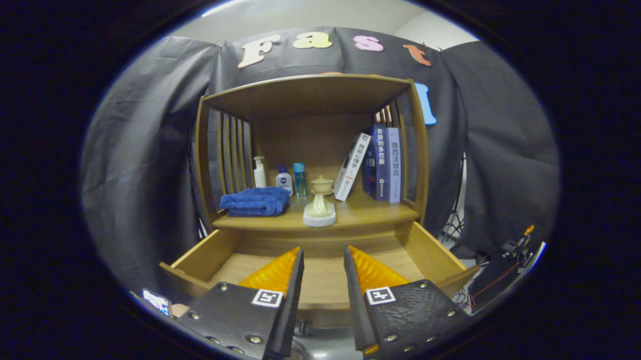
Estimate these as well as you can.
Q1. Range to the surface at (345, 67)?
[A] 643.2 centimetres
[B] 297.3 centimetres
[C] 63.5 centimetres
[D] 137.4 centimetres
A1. [C] 63.5 centimetres

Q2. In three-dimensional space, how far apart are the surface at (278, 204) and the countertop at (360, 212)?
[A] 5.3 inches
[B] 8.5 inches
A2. [B] 8.5 inches

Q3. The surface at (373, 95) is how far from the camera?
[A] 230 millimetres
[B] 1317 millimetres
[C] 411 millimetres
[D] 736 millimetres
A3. [C] 411 millimetres

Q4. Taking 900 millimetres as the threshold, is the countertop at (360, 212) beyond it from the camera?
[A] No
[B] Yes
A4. [A] No

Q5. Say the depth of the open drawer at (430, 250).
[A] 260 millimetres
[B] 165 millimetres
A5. [A] 260 millimetres

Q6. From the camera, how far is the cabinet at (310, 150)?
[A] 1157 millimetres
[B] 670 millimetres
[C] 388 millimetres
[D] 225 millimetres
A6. [B] 670 millimetres

